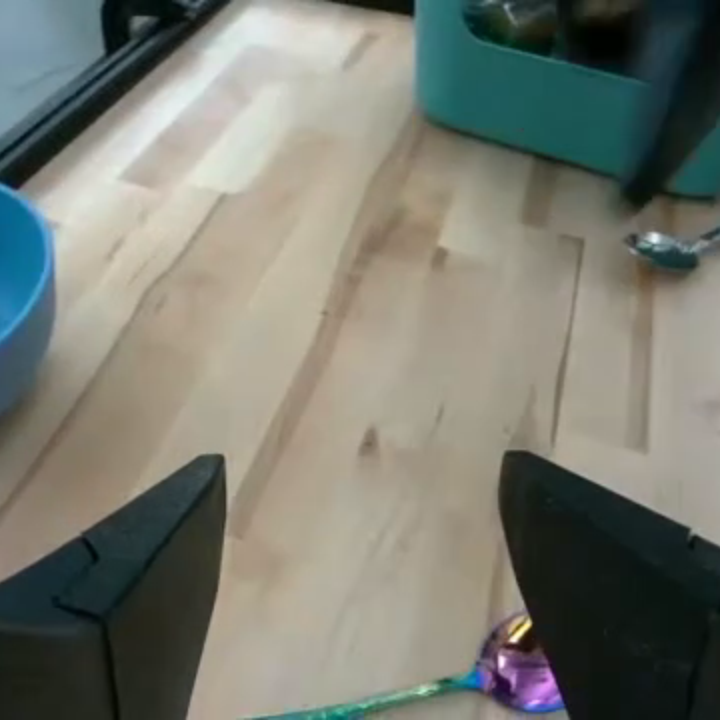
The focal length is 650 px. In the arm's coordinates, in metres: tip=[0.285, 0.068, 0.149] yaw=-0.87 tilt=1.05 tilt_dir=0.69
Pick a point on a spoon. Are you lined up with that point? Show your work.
Spoon: at (511, 677)
Where the gripper would land if lowered vertically: (324, 709)
Gap right in the image ≈ 0.069 m
Gap up in the image ≈ 0.011 m
Image right, in the arm's axes = (cos(yaw), sin(yaw)) = (cos(-0.87), sin(-0.87)) = (0.645, -0.764)
Image up, in the arm's axes = (-sin(yaw), cos(yaw)) = (0.764, 0.645)
Move = gap right * image right + gap up * image up = 0.069 * (0.645, -0.764) + 0.011 * (0.764, 0.645) = (0.053, -0.046) m
New position = tip + move = (0.285, 0.068) + (0.053, -0.046) = (0.338, 0.022) m
Distance to move = sqrt(0.053^2 + (-0.046)^2) = 0.070 m
Lined up (within 0.02 m)? 0.070 >= 0.02, so no
